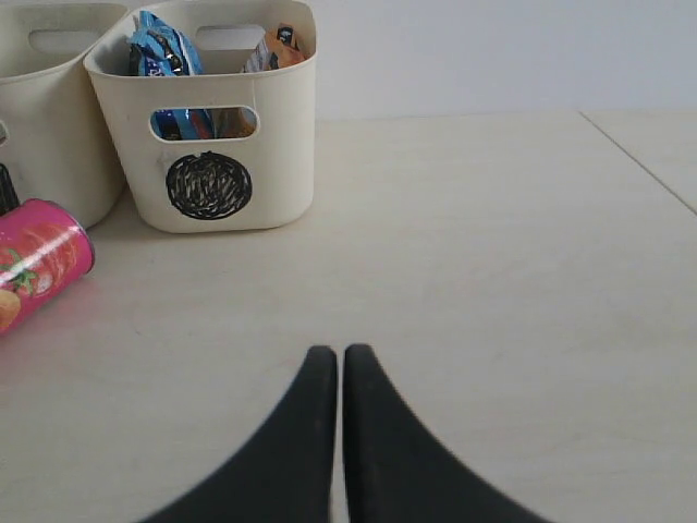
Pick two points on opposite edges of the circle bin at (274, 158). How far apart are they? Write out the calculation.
True size ≈ 15.8 cm
Edges: (105, 118), (313, 115)
Size in the image = √((313 - 105)² + (118 - 115)²) = 208 px
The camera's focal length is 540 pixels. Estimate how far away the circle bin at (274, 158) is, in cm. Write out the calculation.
Distance from the camera = focal length · true size / size in the image = 540 · 15.8 / 208 = 41.0 cm
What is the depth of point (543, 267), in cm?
43.0
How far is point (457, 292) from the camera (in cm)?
40.7
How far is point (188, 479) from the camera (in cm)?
28.6
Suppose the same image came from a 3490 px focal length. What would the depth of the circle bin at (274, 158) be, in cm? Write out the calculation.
Distance from the camera = focal length · true size / size in the image = 3490 · 15.8 / 208 = 265.1 cm
